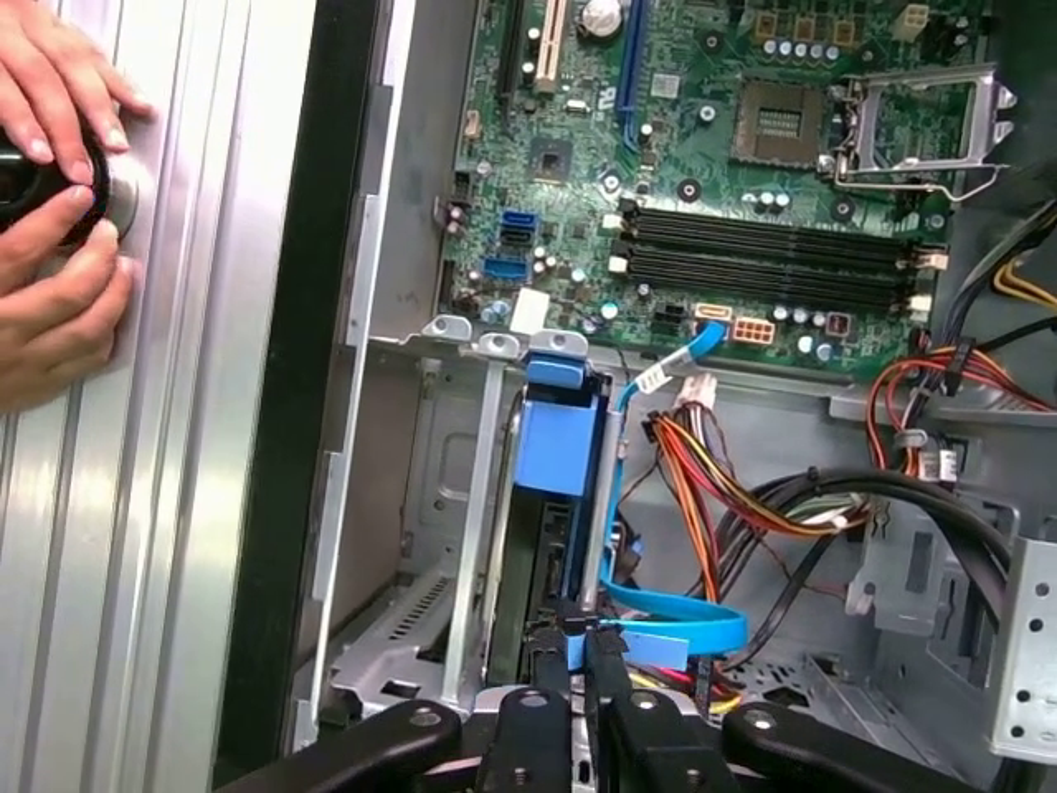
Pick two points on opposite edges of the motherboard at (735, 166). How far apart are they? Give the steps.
Physical size ≈ 24.9 cm
Edges: (463, 130), (963, 197)
Size in pixels = sqrt((963 - 463)^2 + (197 - 130)^2) = 504 px
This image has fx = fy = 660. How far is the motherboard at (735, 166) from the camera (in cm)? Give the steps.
Depth = focal length * physical size / size in pixels = 660 * 24.9 / 504 = 32.6 cm
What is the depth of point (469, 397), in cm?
36.1
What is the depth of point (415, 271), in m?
0.313
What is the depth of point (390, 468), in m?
0.325
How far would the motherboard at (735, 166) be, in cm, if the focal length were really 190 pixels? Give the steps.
Depth = focal length * physical size / size in pixels = 190 * 24.9 / 504 = 9.4 cm
